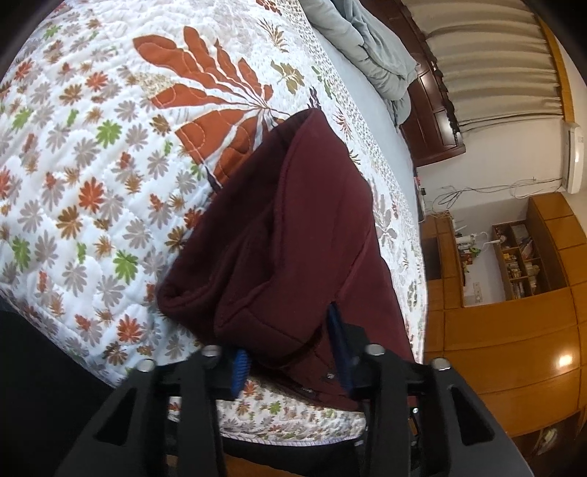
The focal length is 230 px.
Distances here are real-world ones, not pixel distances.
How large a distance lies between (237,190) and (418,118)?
82.50 inches

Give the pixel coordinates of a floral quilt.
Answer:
[91,154]

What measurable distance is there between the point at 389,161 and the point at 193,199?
83.0 centimetres

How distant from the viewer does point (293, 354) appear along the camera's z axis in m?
0.101

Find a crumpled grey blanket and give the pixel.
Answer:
(371, 48)

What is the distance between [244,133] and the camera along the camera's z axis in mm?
148

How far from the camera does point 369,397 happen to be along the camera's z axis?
66mm

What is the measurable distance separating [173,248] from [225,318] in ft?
0.165

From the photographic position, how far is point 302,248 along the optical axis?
4.04 inches

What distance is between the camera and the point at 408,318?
0.552 m

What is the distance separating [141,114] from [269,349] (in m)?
0.137

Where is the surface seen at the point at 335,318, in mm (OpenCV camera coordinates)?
(21, 33, 103)

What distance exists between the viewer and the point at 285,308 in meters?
0.092

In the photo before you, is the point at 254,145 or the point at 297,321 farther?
the point at 254,145

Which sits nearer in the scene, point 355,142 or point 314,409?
point 314,409

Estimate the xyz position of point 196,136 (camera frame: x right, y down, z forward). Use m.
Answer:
(-0.058, -0.069, 0.115)

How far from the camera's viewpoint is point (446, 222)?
2126 mm

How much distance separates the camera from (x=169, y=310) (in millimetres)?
96
